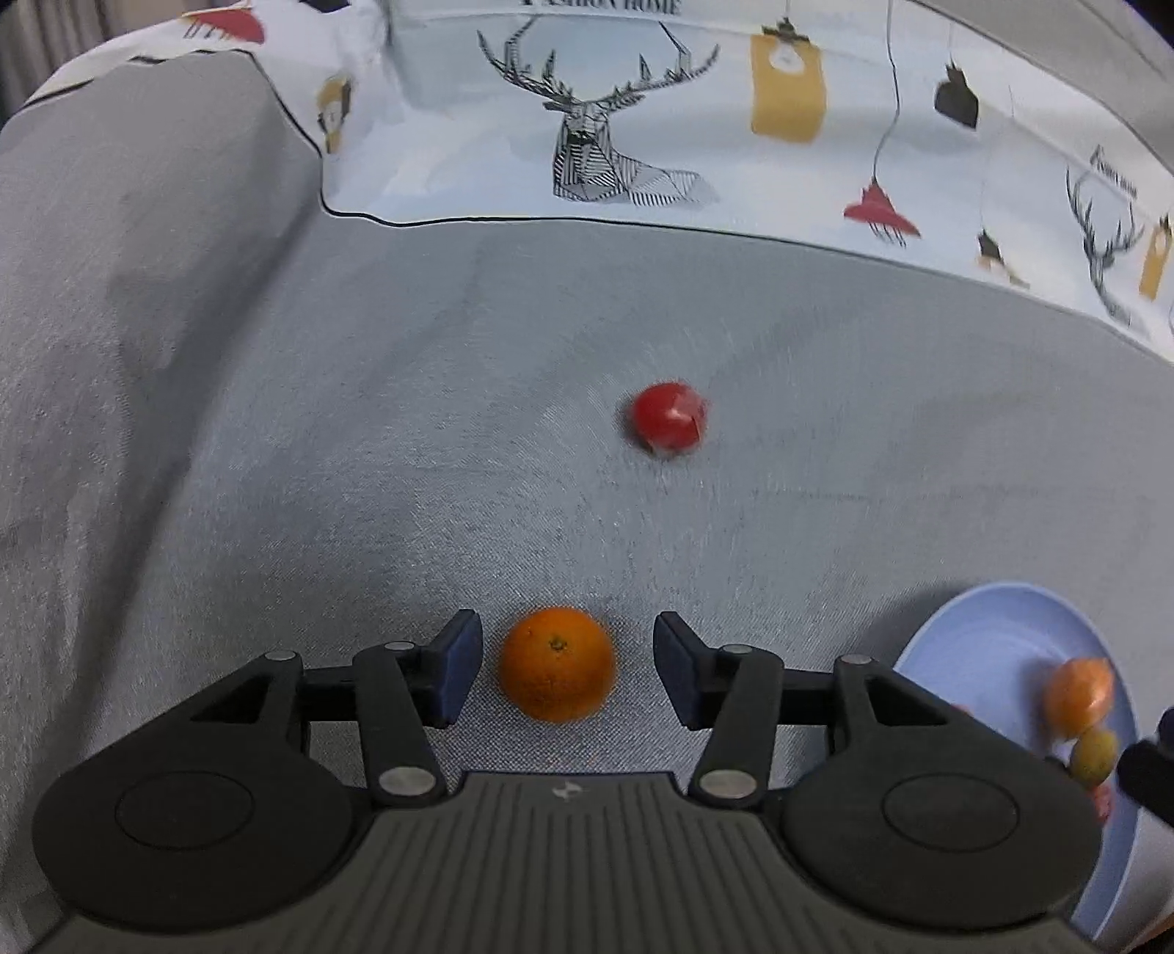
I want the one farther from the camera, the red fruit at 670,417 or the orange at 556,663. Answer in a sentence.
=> Of the red fruit at 670,417 and the orange at 556,663, the more distant from the viewpoint is the red fruit.
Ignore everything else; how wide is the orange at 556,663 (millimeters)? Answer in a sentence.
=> Side to side, the width of the orange at 556,663 is about 38 millimeters.
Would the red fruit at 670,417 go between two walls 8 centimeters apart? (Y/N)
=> Y
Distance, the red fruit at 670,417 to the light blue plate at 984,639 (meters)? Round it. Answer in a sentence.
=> A string stretched from the red fruit at 670,417 to the light blue plate at 984,639 would measure 0.18 meters.
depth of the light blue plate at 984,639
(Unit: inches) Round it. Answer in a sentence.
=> In this image, the depth of the light blue plate at 984,639 is roughly 7 inches.
